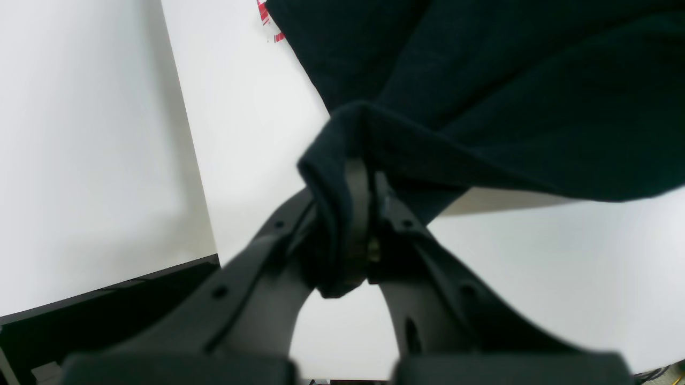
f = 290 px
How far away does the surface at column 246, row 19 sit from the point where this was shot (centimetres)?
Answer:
32.9 centimetres.
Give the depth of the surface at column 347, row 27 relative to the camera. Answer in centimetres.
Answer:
25.4 centimetres.
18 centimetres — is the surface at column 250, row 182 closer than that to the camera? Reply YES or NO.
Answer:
NO.
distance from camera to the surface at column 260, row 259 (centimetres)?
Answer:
7.2 centimetres.
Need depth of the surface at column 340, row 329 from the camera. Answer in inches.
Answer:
12.3 inches.
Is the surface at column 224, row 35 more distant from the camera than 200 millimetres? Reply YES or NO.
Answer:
YES.
